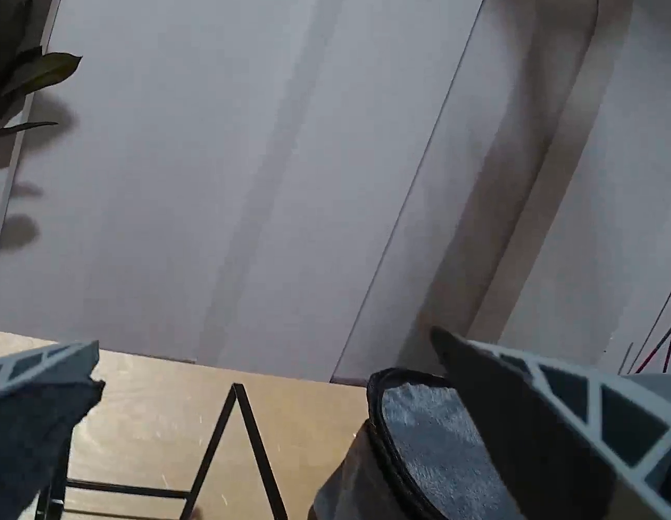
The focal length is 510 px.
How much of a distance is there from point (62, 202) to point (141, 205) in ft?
0.845

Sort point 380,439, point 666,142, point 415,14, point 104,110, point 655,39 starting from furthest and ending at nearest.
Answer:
point 666,142 → point 655,39 → point 415,14 → point 104,110 → point 380,439

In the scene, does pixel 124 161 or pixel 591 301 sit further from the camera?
pixel 591 301

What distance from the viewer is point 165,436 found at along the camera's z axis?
465mm

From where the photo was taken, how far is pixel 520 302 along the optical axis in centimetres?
234.4

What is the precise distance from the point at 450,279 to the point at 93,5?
1.837 meters

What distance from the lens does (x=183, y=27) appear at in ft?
4.858

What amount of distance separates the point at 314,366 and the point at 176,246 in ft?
2.349

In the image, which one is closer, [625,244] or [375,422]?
[375,422]

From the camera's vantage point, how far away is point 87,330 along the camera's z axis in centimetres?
175.3

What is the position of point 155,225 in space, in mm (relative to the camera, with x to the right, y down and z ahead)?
(-625, -112, 1705)

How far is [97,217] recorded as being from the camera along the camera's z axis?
160.7 cm

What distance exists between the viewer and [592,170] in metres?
2.219

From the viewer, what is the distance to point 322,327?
77.01 inches

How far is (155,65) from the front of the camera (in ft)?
4.896

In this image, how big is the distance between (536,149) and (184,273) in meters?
1.645

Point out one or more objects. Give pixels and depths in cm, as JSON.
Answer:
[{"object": "bag", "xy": [438, 470], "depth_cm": 38.7}]

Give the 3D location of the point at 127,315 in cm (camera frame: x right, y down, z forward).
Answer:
(-75.7, 21.7, 180.0)
